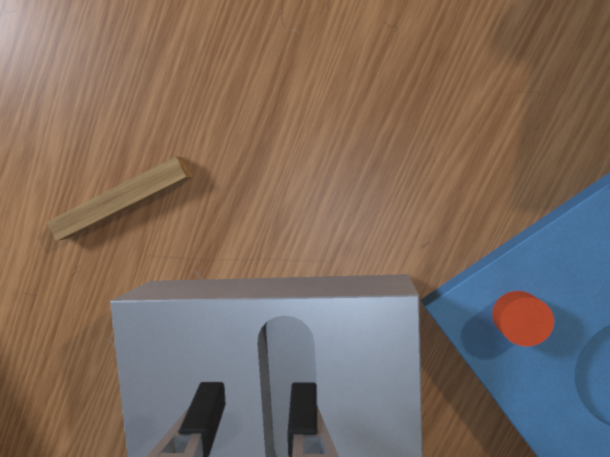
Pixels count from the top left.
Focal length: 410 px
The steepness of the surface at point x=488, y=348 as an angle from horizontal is 0 degrees.
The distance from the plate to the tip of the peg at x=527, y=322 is 0.01 m.
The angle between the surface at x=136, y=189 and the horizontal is 0 degrees.
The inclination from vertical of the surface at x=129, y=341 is 90 degrees.
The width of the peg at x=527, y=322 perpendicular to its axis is 0.02 m.
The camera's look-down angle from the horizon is 80 degrees.
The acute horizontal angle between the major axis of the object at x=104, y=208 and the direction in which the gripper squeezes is 24 degrees.
